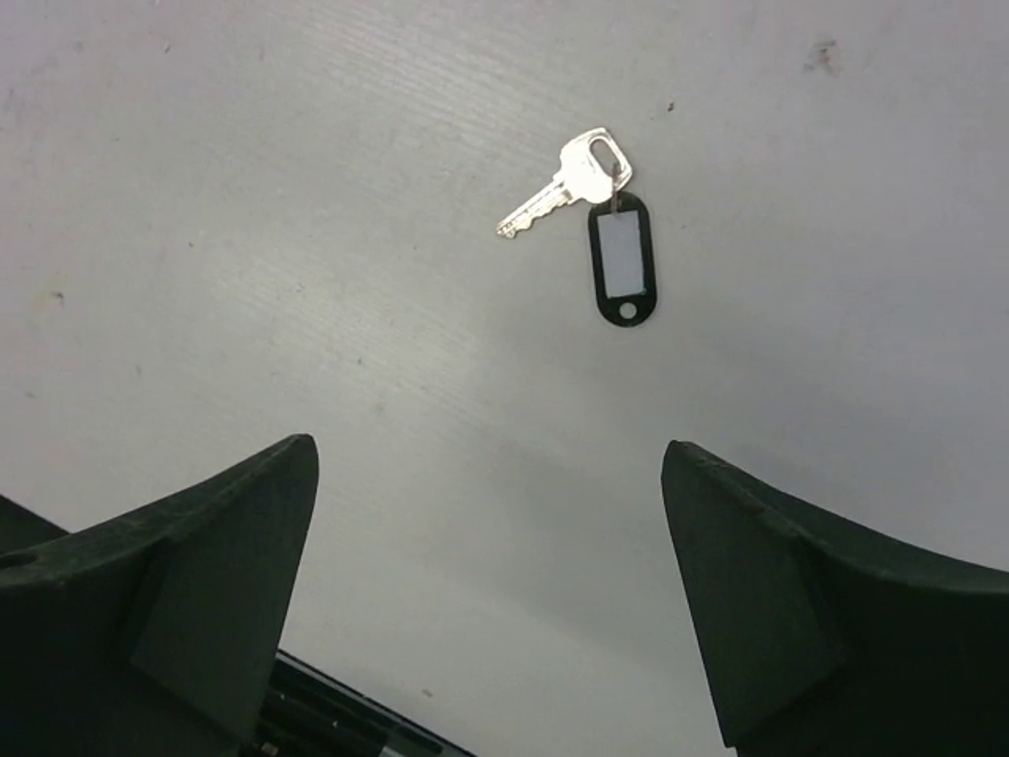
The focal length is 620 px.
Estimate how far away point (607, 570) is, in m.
0.256
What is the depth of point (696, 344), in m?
0.230
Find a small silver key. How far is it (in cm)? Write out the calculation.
Pixel: (584, 180)
Endpoints: (498, 233), (618, 149)
Size in the image = √((618 - 498)² + (233 - 149)²) = 146 px
Real size ≈ 5.2 cm
Depth = focal length · real size / size in the image = 620 · 5.2 / 146 = 22.1 cm
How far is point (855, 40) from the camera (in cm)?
20.1
